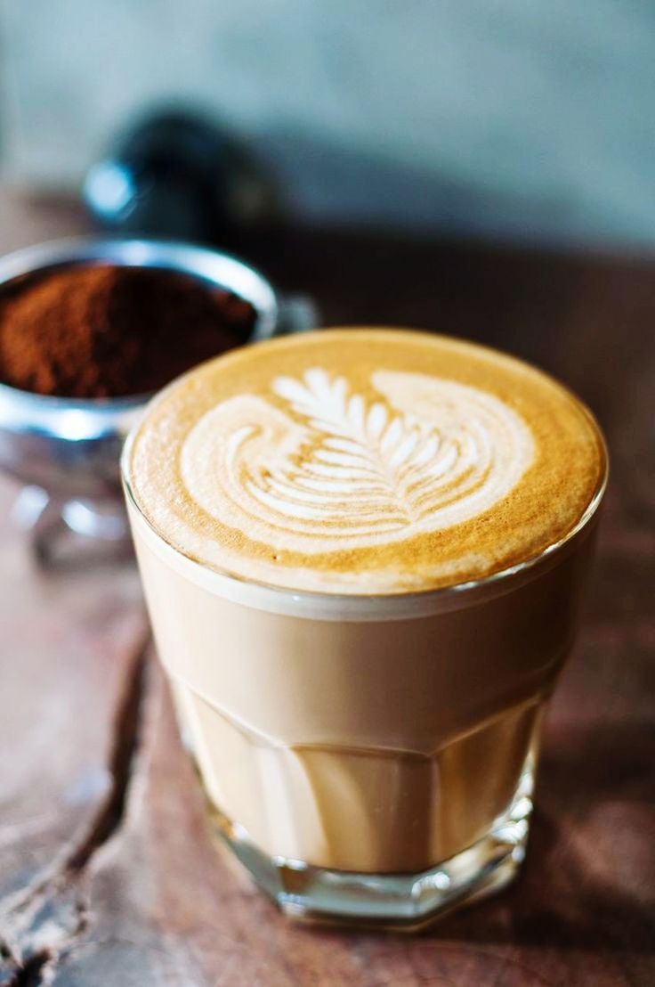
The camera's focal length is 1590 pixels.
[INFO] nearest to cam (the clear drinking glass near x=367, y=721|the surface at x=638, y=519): the clear drinking glass near x=367, y=721
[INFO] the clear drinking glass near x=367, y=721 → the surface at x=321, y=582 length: 31 mm
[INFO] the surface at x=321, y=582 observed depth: 260 mm
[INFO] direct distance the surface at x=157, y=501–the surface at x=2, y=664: 102 mm
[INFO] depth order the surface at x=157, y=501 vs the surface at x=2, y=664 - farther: the surface at x=2, y=664
